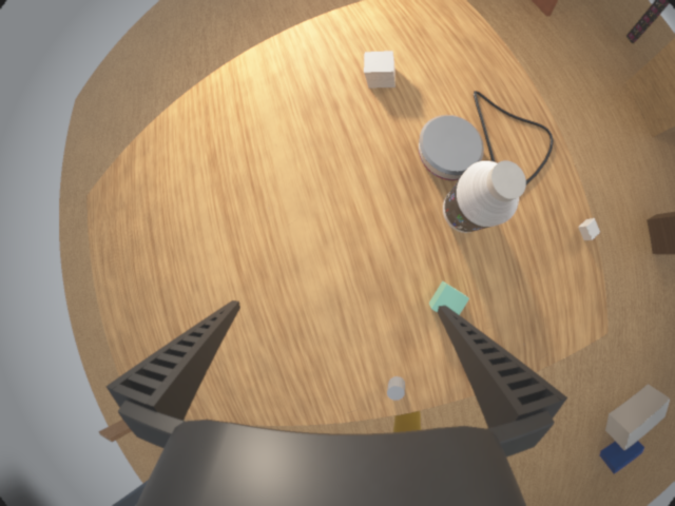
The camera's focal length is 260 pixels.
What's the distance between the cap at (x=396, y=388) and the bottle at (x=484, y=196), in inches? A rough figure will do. 10 inches
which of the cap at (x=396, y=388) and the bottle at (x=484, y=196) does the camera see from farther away The cap
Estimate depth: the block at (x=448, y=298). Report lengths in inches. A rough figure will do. 11 inches
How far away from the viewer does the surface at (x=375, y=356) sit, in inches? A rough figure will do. 13 inches
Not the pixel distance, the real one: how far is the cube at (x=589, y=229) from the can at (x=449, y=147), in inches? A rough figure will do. 9 inches
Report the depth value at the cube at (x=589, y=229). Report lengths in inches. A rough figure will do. 9 inches
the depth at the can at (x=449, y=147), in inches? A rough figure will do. 11 inches
